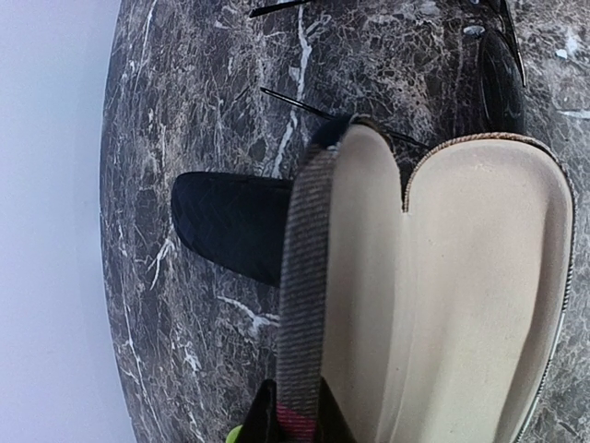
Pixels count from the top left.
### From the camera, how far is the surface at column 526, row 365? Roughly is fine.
around 0.08m

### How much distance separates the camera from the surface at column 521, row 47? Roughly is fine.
around 0.11m

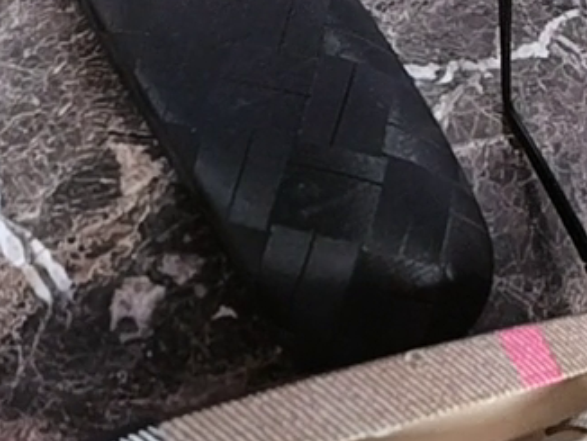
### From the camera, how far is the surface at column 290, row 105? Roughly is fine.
around 0.13m

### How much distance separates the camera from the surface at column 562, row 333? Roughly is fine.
around 0.10m

